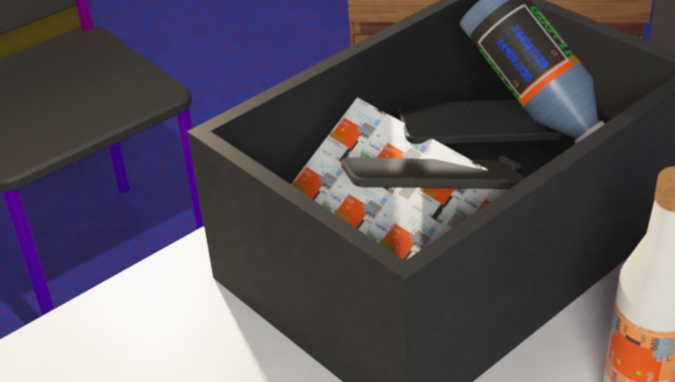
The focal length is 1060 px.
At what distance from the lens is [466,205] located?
88.6 cm

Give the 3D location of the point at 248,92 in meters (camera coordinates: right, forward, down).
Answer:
(-0.249, 2.961, -0.275)

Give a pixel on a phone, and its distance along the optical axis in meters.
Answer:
(429, 173), 0.869 meters

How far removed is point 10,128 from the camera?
6.757 feet

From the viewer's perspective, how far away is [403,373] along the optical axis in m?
0.809

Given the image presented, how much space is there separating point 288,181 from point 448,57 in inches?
8.75

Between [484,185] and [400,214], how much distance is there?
8.5cm

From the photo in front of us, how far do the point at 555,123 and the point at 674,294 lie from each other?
22.3 cm

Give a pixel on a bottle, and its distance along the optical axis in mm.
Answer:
(657,298), 751 mm

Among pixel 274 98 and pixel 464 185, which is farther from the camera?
pixel 274 98

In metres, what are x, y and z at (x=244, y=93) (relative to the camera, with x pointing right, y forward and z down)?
(-0.260, 2.958, -0.272)

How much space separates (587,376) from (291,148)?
33.1 centimetres

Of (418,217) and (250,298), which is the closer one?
(418,217)

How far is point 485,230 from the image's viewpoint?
0.791 meters

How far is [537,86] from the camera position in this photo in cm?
91.2

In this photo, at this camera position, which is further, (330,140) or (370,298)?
(330,140)

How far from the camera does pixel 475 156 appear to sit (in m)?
1.128

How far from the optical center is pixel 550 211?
2.786ft

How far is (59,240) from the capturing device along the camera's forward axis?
2.501m
